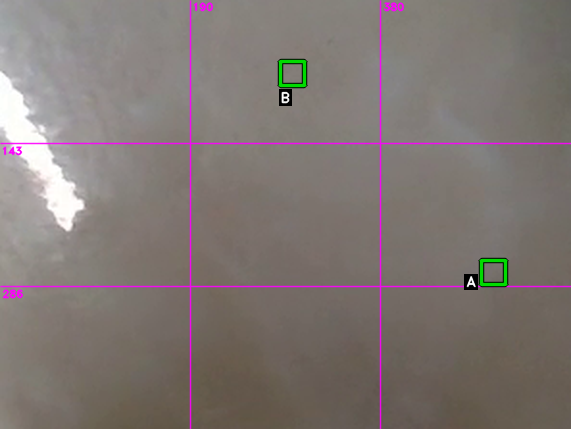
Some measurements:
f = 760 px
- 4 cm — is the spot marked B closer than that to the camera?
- nope
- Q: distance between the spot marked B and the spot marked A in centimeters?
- about 2.9 cm
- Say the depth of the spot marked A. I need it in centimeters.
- about 8.0 cm
